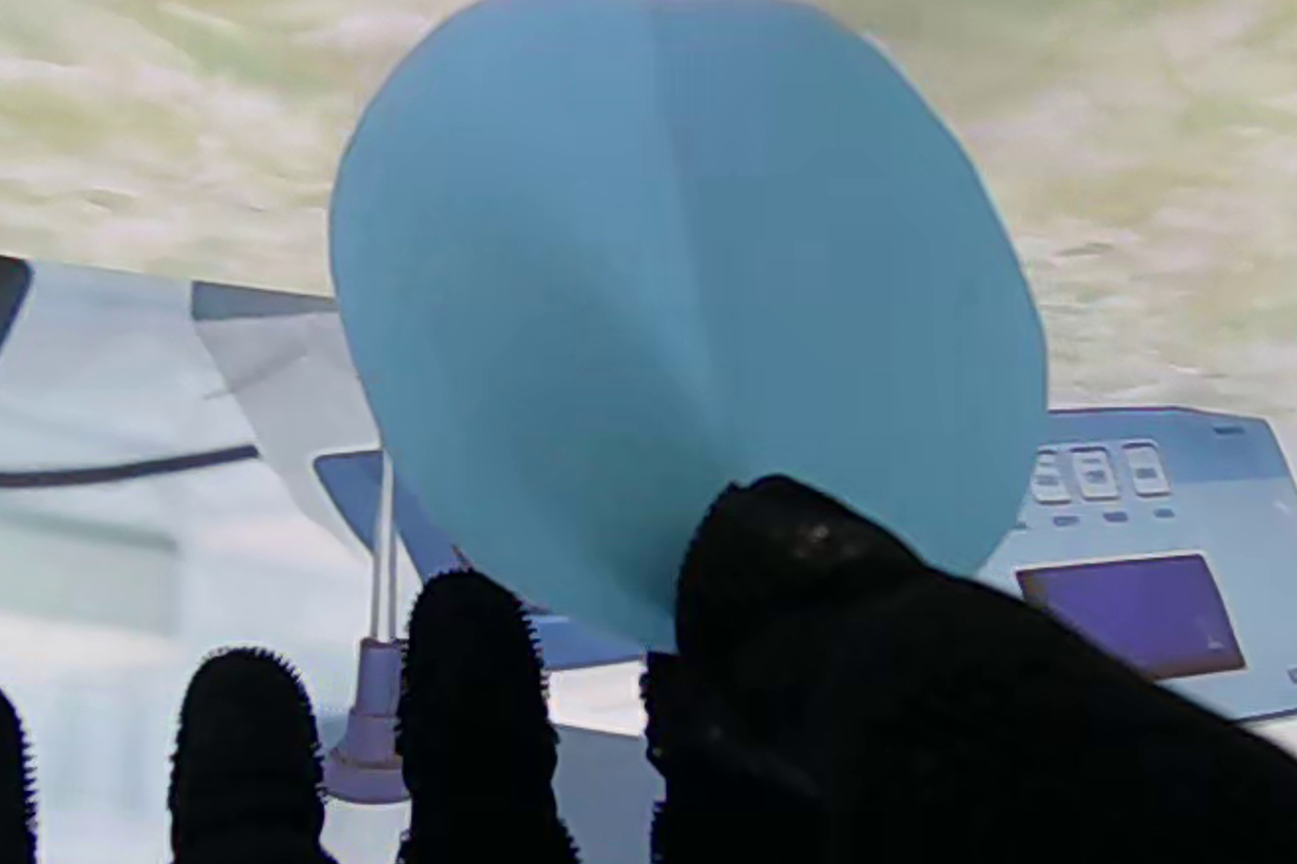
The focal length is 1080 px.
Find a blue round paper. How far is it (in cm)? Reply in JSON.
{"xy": [683, 293], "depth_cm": 10.7}
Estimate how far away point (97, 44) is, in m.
0.205
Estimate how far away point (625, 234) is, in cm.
10.8
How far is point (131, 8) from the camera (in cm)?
19.1
